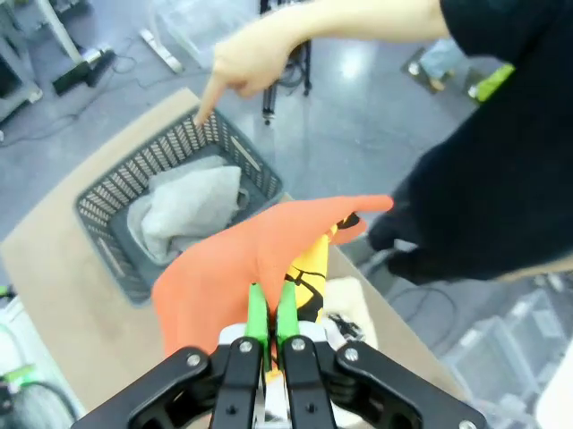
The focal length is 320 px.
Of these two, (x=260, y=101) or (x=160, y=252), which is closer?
(x=160, y=252)

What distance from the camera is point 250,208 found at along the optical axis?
610 millimetres

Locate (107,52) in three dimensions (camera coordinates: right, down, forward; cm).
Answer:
(-116.5, -111.4, 169.4)

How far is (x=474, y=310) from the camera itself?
1.465 metres

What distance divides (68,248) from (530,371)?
2.045 metres

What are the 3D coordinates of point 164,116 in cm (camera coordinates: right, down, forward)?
(-26.8, -23.3, 65.7)

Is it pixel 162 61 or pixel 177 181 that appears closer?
pixel 177 181

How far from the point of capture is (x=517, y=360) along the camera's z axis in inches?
49.91

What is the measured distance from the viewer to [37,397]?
1.891 feet

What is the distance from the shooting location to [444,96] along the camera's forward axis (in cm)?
185.9

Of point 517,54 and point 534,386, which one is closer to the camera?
point 517,54

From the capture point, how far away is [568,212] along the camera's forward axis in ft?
1.116

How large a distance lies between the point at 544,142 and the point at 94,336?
80.9 centimetres

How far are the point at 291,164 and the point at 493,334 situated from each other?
1.357 metres

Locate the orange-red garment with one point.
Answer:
[225,269]

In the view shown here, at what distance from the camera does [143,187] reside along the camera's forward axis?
1.942 feet

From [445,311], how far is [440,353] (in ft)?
0.700

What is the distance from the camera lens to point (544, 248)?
42.8 centimetres
